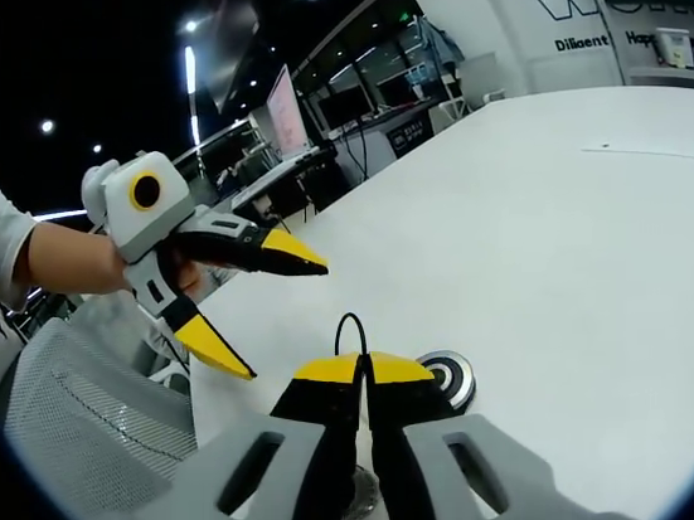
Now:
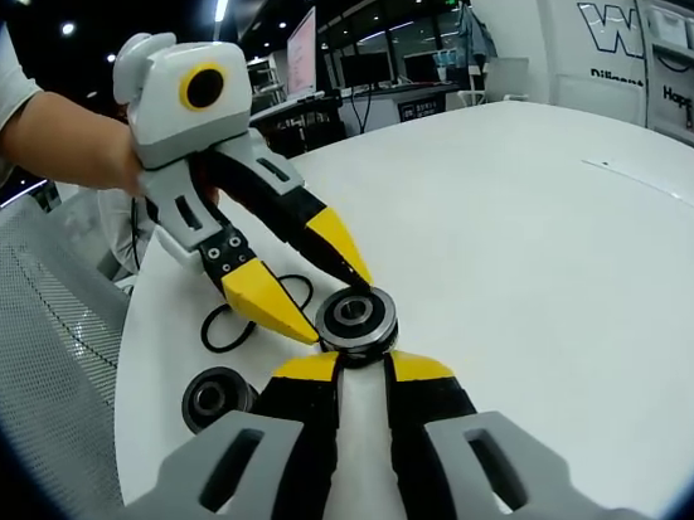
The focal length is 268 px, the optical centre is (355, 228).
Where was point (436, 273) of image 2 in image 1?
[491, 318]
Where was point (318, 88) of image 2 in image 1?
[311, 143]
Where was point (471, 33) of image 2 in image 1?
[434, 43]
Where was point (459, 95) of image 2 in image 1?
[440, 107]
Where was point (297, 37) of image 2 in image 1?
[276, 95]
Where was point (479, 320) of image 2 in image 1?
[540, 351]
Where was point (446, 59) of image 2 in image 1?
[418, 76]
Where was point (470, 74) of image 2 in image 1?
[445, 84]
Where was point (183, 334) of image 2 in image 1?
hidden
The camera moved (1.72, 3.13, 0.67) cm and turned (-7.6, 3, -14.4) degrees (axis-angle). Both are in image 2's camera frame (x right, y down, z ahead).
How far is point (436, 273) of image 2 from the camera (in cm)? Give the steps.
In image 1: (491, 318)
Lens distortion: too large to triangulate
Depth: about 16.5 cm
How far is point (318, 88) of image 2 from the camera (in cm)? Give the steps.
In image 1: (311, 143)
Lens distortion: too large to triangulate
Depth: about 60.0 cm
